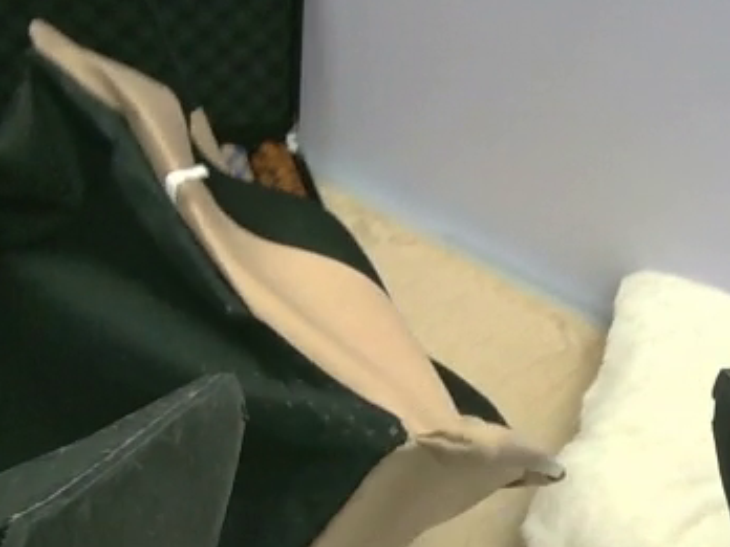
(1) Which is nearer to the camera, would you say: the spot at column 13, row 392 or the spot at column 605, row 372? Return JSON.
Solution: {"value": "spot at column 13, row 392"}
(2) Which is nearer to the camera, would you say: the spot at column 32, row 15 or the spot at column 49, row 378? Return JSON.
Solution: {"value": "spot at column 49, row 378"}
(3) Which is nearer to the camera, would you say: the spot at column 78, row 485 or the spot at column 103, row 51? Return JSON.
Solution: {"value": "spot at column 78, row 485"}
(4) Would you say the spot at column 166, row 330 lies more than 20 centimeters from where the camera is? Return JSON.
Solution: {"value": true}
